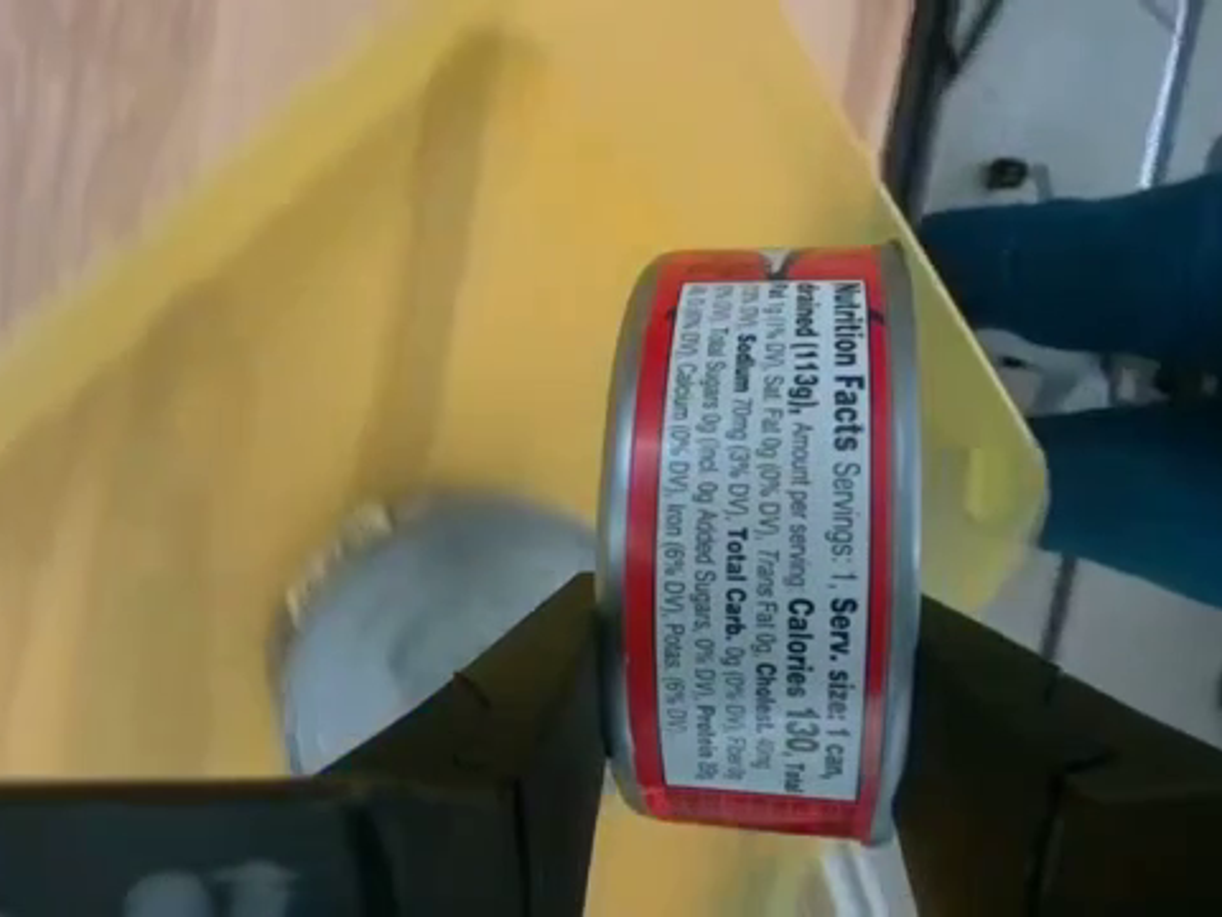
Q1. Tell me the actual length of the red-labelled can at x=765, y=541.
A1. I make the red-labelled can at x=765, y=541 about 6.9 centimetres.

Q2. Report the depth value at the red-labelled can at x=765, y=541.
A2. The camera is 8.5 centimetres from the red-labelled can at x=765, y=541.

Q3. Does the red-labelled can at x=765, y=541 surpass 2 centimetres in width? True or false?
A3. true

